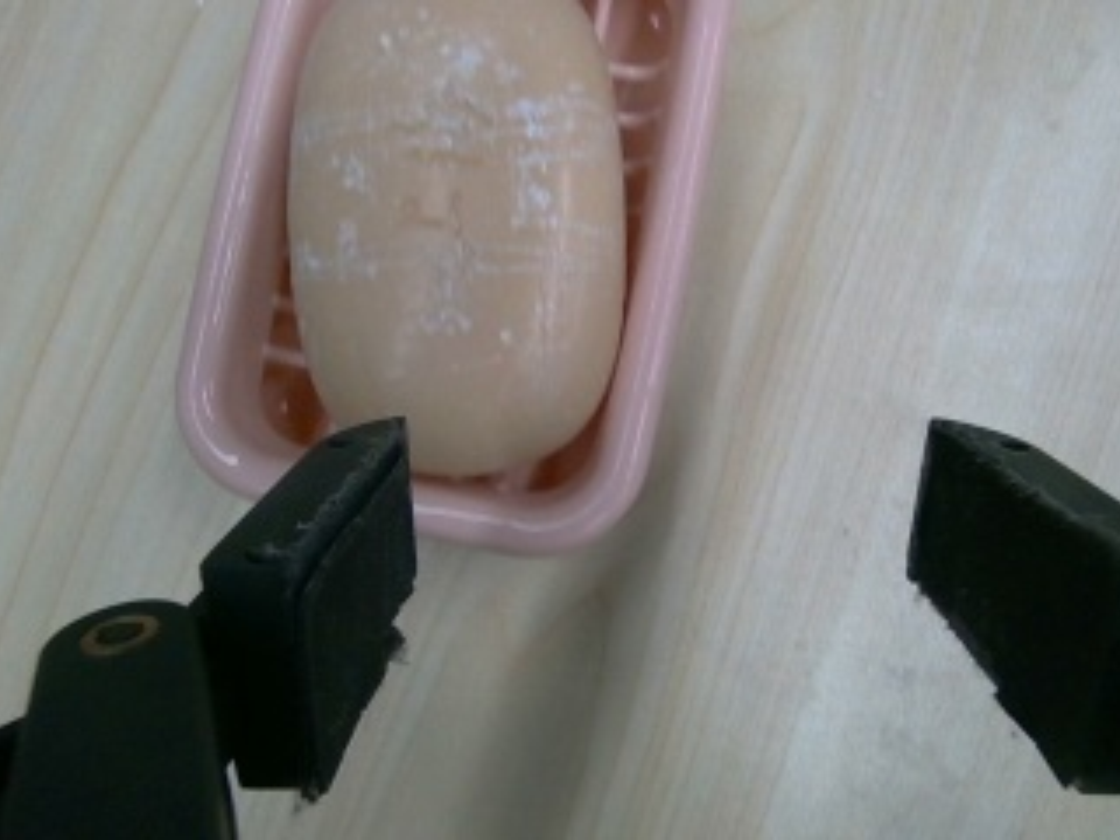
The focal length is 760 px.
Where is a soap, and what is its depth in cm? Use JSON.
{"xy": [456, 166], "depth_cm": 12.2}
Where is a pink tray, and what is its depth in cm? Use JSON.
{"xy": [250, 411], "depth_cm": 13.9}
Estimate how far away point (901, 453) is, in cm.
16.1
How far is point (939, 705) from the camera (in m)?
0.158
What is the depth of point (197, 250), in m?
0.169
